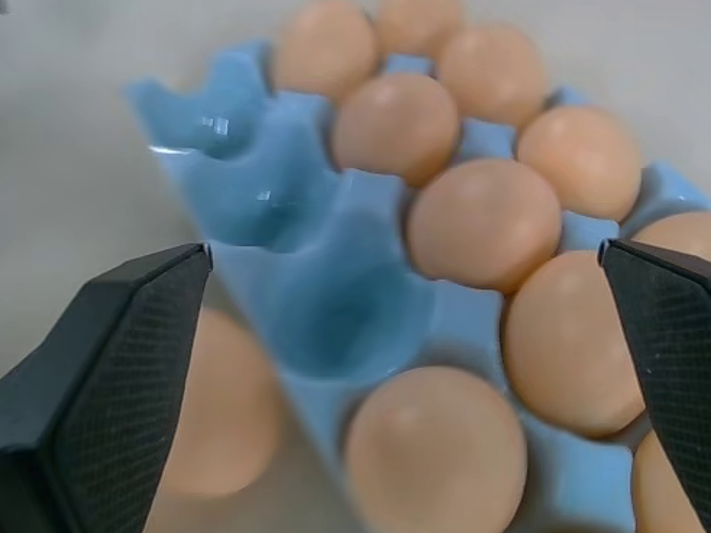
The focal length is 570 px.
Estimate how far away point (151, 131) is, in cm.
20.9
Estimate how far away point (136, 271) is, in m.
0.078
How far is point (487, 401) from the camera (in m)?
0.128
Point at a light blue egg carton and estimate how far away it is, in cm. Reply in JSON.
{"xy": [319, 323], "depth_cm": 16.2}
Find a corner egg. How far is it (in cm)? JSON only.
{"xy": [325, 55], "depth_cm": 21.5}
